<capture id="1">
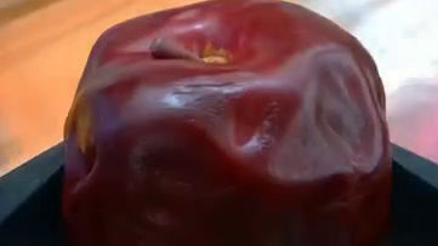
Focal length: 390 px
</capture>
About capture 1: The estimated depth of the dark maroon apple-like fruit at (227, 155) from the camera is 6.2 centimeters.
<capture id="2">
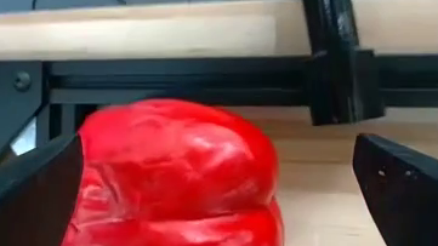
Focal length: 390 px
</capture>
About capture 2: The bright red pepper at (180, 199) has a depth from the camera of 11.0 centimeters.
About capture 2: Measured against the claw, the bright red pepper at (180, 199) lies left.
